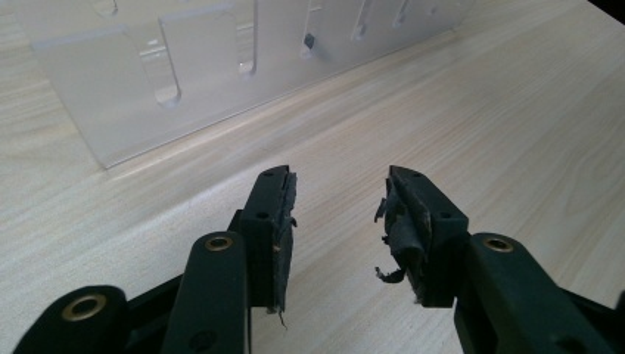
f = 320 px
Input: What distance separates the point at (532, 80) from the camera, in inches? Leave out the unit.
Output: 10.6
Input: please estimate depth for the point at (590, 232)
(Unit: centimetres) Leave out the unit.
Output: 19.4
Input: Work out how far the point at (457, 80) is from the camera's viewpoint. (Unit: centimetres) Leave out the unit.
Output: 24.4
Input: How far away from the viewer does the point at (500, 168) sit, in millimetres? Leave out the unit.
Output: 205
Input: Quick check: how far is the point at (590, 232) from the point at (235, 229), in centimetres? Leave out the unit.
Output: 22.1
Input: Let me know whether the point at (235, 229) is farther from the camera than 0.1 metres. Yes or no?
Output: no
